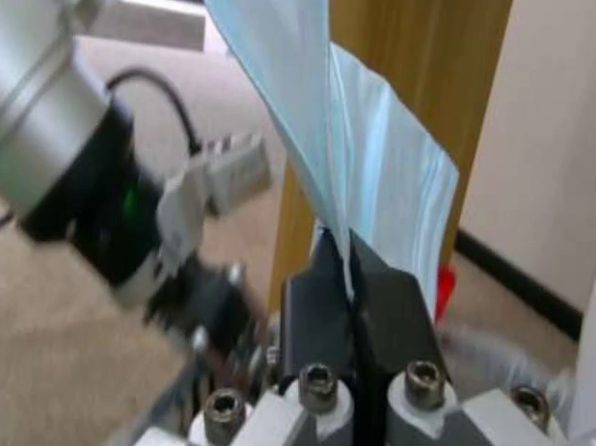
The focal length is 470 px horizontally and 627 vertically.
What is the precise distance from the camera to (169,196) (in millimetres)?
263

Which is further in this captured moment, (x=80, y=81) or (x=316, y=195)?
(x=80, y=81)

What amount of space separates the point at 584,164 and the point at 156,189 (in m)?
1.10

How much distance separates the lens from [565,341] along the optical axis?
1.10 meters

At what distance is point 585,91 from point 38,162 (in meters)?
1.17

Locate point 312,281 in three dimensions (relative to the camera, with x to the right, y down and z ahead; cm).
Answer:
(0.4, 1.2, 13.0)

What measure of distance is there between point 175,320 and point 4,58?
129 mm

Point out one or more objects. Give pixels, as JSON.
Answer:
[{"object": "pale blue mask", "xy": [338, 139]}]

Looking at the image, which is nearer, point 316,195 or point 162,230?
point 316,195

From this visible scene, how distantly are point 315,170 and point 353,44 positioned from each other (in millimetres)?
654

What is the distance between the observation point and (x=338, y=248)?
13.9 cm

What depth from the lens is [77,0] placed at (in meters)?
0.23

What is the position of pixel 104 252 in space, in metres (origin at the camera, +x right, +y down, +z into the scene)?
(-0.104, 0.012, 0.252)

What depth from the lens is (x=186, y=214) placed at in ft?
0.89

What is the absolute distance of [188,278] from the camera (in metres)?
0.27

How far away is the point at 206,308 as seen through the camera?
27.1cm

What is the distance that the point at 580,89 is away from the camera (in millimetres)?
1087
